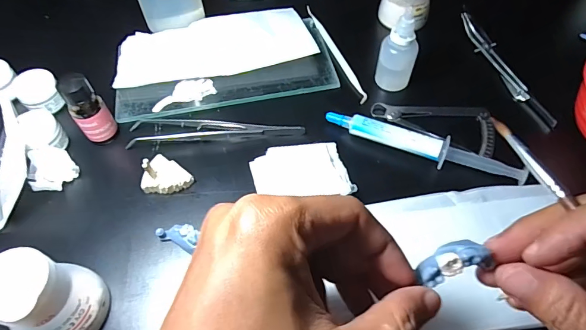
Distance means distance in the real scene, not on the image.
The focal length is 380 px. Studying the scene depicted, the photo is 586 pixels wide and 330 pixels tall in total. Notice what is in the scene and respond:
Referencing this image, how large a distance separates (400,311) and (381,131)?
176 mm

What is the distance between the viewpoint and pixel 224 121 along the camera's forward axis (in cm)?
32.6

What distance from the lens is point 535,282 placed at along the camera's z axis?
16.1 centimetres

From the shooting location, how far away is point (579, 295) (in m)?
0.151

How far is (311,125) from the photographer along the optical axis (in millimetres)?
323

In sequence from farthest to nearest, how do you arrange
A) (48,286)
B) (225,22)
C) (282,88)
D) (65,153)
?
(225,22), (282,88), (65,153), (48,286)

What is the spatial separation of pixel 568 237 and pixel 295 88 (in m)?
0.247

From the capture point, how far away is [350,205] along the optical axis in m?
0.162

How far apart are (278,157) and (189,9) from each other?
0.666ft

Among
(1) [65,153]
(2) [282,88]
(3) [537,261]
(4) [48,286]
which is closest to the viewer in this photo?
(3) [537,261]

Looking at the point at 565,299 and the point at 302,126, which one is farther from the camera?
the point at 302,126

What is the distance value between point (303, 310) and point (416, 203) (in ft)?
0.537

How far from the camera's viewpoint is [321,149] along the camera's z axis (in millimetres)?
304

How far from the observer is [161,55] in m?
0.368

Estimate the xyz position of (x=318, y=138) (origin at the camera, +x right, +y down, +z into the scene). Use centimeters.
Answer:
(2.2, -2.2, 31.8)

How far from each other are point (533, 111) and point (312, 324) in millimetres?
297

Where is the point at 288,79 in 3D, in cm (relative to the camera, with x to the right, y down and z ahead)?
(-0.4, -8.0, 35.6)

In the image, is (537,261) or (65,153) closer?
(537,261)

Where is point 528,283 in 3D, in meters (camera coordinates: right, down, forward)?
(0.100, 0.051, 0.162)

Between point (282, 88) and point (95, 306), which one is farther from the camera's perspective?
point (282, 88)

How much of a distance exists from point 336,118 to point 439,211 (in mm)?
111

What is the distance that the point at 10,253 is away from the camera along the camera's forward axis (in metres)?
0.202

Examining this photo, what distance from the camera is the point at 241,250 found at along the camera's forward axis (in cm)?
13.5
